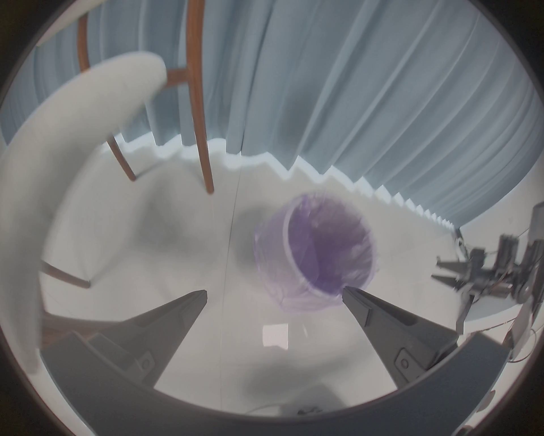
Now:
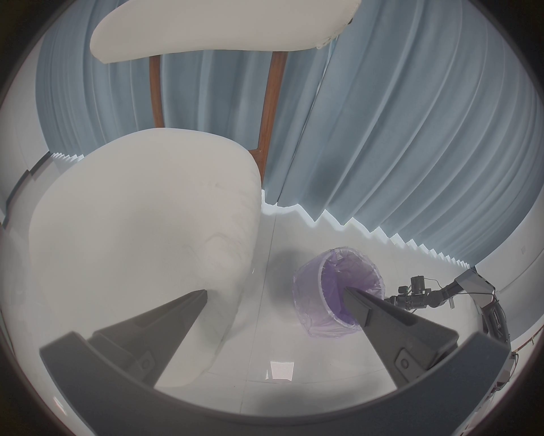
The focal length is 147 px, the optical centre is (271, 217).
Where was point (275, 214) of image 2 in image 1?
[241, 167]
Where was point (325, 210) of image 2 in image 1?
[300, 157]
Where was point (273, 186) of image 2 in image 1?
[232, 129]
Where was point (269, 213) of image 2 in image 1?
[233, 167]
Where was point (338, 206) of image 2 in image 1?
[314, 152]
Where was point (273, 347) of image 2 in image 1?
[246, 322]
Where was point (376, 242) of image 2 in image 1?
[360, 195]
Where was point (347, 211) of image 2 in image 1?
[325, 158]
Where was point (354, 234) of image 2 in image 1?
[335, 186]
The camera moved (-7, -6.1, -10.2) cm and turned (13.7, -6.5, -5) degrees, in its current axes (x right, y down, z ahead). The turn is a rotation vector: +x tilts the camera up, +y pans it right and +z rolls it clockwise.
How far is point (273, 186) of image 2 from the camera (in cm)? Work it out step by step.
Match in image 1: (232, 129)
Lens distortion: too large to triangulate
Depth by eye ≈ 65.5 cm
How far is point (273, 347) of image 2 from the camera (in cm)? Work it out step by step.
Match in image 1: (246, 322)
Lens distortion: too large to triangulate
Depth by eye ≈ 39.1 cm
